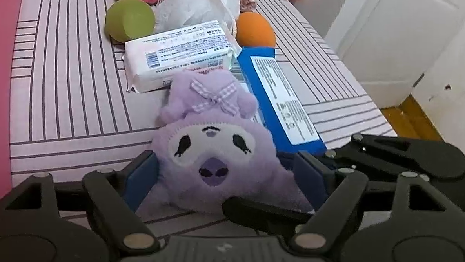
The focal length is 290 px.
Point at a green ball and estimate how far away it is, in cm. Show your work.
Pixel: (129, 20)
Opposite edges: (104, 27), (153, 11)
Size in the image = sqrt((153 - 104)^2 + (27 - 11)^2) = 52 px
Physical size: about 4.4 cm
Distance from the camera = focal length * physical size / size in the image = 290 * 4.4 / 52 = 24.5 cm
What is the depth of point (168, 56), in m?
0.22
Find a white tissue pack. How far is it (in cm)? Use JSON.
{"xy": [176, 54], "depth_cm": 21.8}
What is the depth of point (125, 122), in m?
0.20
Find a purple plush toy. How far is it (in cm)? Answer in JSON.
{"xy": [207, 156], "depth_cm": 14.2}
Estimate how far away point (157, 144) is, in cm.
15.1
